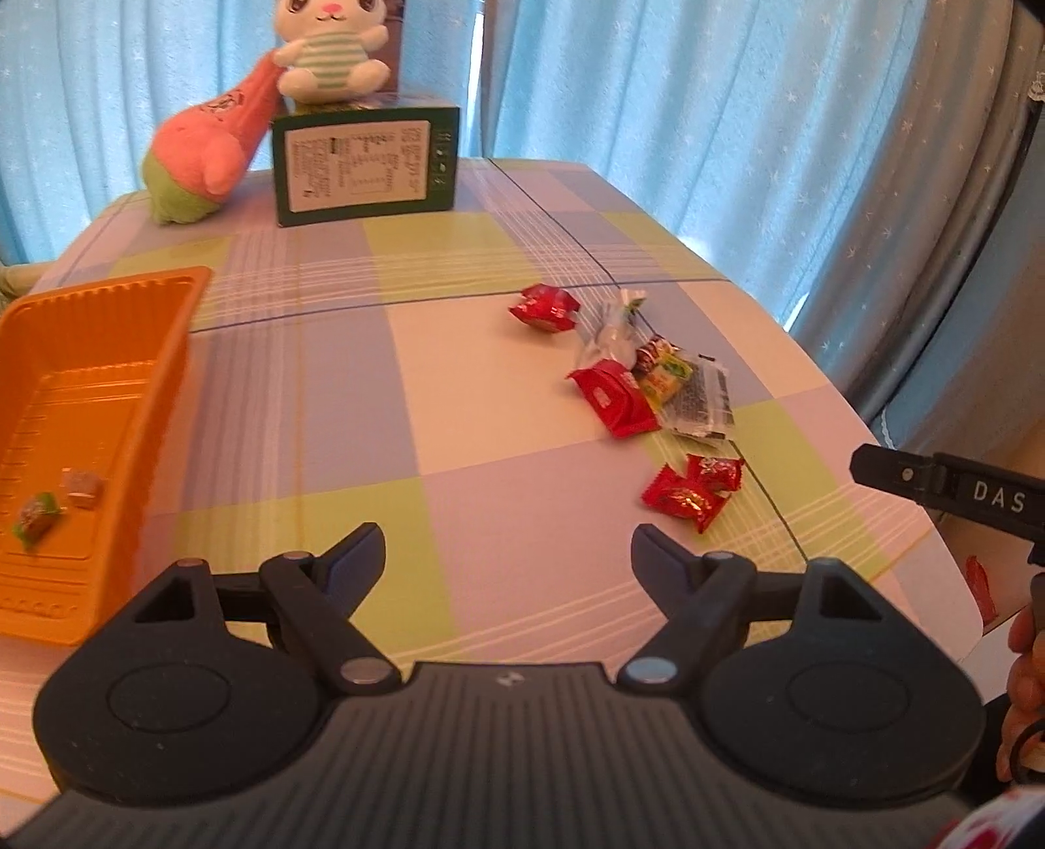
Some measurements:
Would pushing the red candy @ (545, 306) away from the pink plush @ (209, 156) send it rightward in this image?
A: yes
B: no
A: yes
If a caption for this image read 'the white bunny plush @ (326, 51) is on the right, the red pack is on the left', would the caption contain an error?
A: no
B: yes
B: yes
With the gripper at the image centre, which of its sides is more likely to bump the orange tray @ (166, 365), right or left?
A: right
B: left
B: left
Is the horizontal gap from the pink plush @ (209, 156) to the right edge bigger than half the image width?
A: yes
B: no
A: yes
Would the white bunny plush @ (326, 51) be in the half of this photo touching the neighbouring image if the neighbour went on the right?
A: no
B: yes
A: no
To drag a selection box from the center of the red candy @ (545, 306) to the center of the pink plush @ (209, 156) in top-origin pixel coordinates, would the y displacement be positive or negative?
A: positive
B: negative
B: negative
